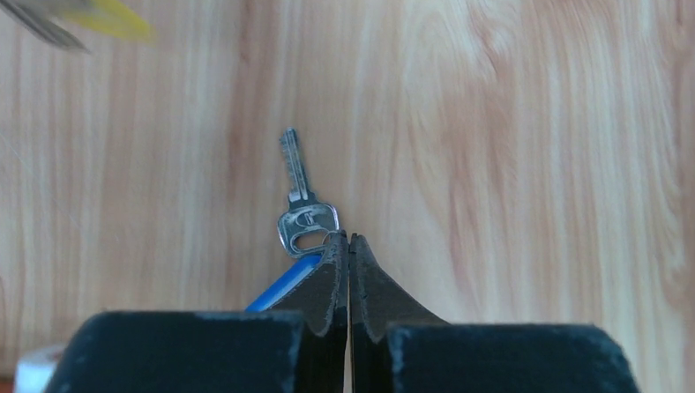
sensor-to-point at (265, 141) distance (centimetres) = 15.9
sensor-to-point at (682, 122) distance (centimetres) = 15.4
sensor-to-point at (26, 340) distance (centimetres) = 16.1
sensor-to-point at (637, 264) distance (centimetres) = 15.2
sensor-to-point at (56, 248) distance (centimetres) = 16.2
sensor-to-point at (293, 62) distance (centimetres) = 16.0
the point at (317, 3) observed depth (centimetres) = 16.1
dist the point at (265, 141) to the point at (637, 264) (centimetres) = 16.1
